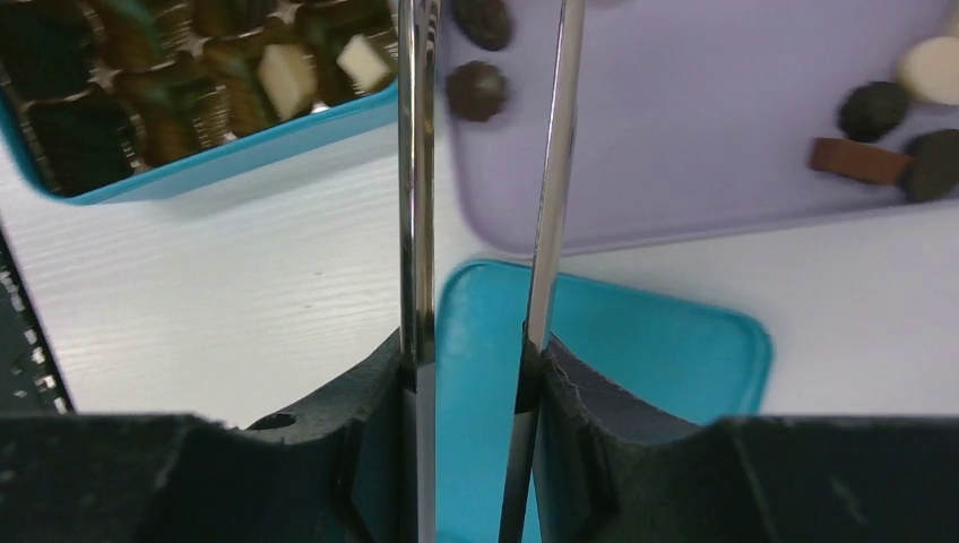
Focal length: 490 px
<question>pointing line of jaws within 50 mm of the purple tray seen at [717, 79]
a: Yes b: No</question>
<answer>b: No</answer>
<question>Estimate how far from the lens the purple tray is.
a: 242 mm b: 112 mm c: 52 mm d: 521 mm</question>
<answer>a: 242 mm</answer>
